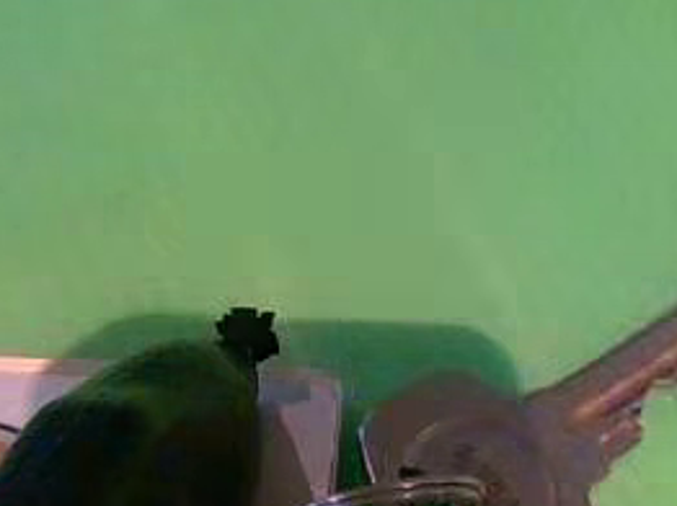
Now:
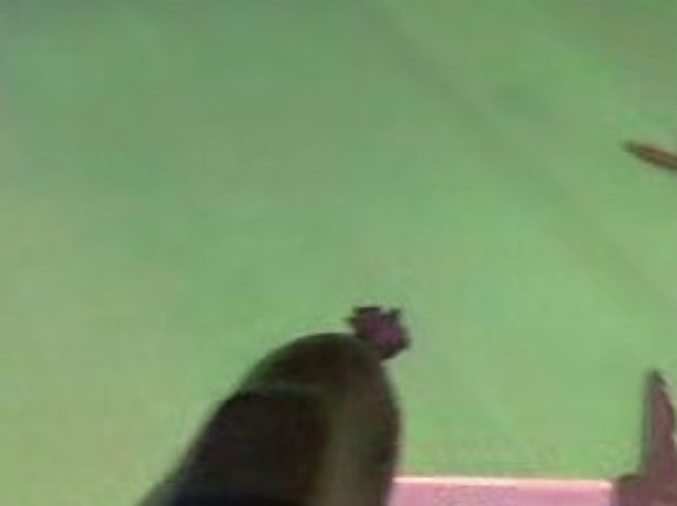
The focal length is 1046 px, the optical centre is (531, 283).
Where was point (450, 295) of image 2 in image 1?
[435, 45]
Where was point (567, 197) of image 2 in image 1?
out of view
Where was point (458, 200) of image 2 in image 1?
out of view
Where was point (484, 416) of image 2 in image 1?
[463, 287]
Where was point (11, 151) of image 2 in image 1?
out of view
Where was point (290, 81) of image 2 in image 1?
out of view
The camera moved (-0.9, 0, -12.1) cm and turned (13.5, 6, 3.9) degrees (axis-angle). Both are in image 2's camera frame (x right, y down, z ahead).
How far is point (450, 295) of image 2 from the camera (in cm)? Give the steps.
Match in image 1: (435, 45)
Lens distortion: small
With the camera's turn undone = (435, 45) rotated by (-13.5, -6, -3.9) degrees = (319, 304)
Disparity in x = 319 - 450 = -131 px
Pixels from centre = 319 - 531 = -212 px
Depth = (focal length · move right - pixels from centre · move ahead) / disparity = (1046 · (-0.9) - (-212) · (-12.1)) / (-131) = (-941.4 - 2565.2) / (-131) = -3506.6 / (-131) = 26.8 cm
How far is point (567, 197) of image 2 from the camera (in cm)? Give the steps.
Match in image 1: out of view, so can't triangulate
Depth by eye ≈ 30.4 cm
